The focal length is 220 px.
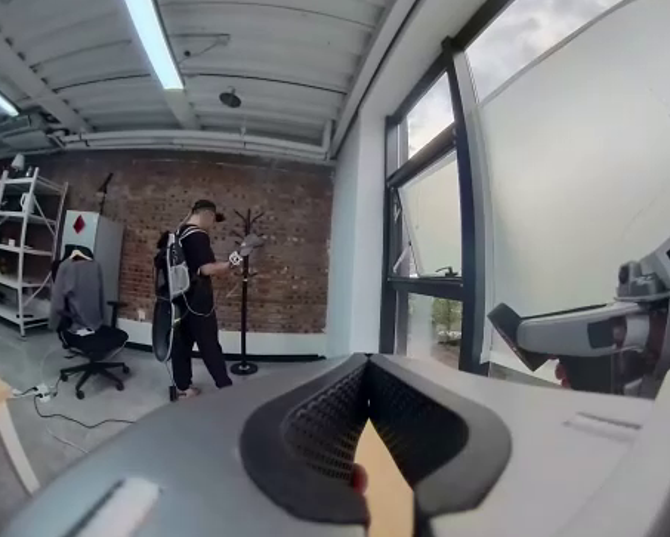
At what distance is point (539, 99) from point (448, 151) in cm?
57.8

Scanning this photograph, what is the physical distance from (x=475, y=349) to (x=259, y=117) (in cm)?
307.1

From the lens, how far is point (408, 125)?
5.505 ft

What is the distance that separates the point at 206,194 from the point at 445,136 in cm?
267.1

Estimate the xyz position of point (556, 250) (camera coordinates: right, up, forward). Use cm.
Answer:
(76.6, 4.2, 55.5)

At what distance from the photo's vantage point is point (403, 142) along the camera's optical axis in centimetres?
176.5

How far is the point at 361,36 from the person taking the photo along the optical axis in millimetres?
1164

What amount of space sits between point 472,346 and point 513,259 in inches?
16.06

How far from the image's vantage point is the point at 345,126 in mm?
2162

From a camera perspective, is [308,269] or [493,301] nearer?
[493,301]

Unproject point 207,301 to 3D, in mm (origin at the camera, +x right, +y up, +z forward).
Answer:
(-927, -248, 1555)

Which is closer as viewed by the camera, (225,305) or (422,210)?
(422,210)

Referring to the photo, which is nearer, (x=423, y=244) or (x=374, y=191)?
(x=423, y=244)

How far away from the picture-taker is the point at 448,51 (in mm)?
855

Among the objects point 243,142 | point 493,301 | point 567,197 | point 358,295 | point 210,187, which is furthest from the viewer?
point 210,187

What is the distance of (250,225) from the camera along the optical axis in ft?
8.52

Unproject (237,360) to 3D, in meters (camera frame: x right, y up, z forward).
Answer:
(-1.196, -1.124, 2.601)

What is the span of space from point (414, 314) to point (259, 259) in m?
1.88

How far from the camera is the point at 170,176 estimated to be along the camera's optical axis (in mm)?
2396

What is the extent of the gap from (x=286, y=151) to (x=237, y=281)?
5.384 ft

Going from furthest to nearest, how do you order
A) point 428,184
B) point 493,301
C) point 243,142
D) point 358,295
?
1. point 243,142
2. point 358,295
3. point 428,184
4. point 493,301

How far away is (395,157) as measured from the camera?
5.796 feet

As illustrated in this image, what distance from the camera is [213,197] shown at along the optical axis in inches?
99.51
